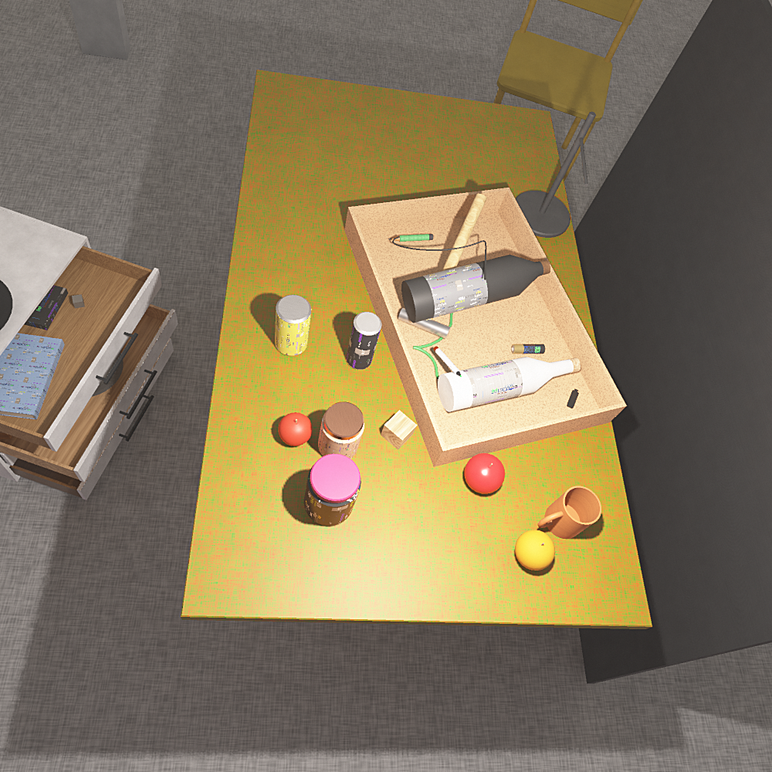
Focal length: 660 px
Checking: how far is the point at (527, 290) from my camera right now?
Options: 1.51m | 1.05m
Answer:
1.51m
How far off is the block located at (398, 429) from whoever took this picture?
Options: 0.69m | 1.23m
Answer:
1.23m
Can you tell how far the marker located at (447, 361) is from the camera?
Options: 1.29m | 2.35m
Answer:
1.29m
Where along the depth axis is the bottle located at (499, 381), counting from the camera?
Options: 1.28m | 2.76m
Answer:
1.28m
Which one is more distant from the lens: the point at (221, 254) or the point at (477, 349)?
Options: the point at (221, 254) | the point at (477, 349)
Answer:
the point at (221, 254)
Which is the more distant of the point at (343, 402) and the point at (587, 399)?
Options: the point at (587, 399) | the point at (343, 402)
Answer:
the point at (587, 399)
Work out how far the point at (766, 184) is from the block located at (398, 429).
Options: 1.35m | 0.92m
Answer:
0.92m
